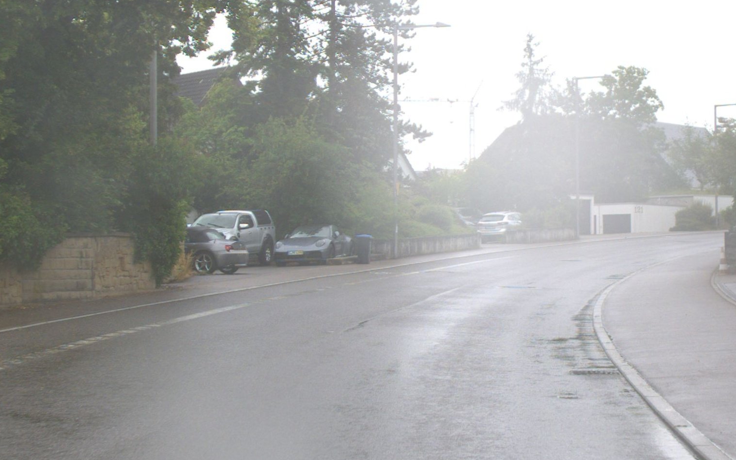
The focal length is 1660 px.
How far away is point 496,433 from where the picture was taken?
11968 mm

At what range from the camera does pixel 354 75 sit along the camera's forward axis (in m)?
64.8

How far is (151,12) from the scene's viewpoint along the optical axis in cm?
3045

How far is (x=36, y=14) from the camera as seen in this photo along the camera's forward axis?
1003 inches

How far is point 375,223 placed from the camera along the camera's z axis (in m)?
57.0

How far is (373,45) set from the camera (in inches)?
2549

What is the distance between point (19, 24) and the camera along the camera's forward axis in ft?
87.5

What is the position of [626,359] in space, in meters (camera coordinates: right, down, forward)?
(2.83, 1.41, 18.19)

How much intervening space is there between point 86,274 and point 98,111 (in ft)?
9.42

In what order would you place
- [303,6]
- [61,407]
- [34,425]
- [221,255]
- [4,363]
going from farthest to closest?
[303,6] > [221,255] > [4,363] > [61,407] > [34,425]

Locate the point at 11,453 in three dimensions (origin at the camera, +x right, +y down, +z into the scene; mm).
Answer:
(-2267, 1412, 10537)

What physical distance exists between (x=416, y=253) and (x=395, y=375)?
142ft

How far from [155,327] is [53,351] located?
4144 millimetres

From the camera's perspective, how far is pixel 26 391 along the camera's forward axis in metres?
14.2

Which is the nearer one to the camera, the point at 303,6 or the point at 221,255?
the point at 221,255

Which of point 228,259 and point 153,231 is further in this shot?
point 228,259

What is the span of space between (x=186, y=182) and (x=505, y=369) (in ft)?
51.3

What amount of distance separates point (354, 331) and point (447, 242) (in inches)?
1624

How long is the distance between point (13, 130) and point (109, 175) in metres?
2.11

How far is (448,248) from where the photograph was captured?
63.5m

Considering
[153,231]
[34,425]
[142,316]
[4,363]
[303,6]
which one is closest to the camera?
[34,425]

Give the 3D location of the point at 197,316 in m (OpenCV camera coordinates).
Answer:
(-2.58, 1.30, 25.15)
